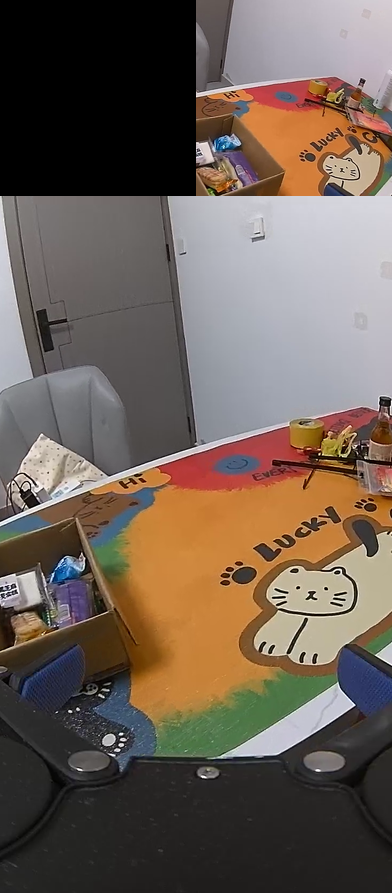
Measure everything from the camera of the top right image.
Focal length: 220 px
The camera sees the blue packet at pixel (226,141) at a depth of 19.3 in.
From the purple packet at pixel (243,168) to the orange-brown packet at pixel (212,177) it is 2.8 in.
In camera coordinates, the orange-brown packet at pixel (212,177) has a depth of 14.9 in.
From the look of it, the purple packet at pixel (243,168) is 16.8 in from the camera.
Measured from the camera, the farther of the point at (365,189) and the point at (251,188) is the point at (365,189).
The camera depth at the point at (229,62) is 92.4 in.
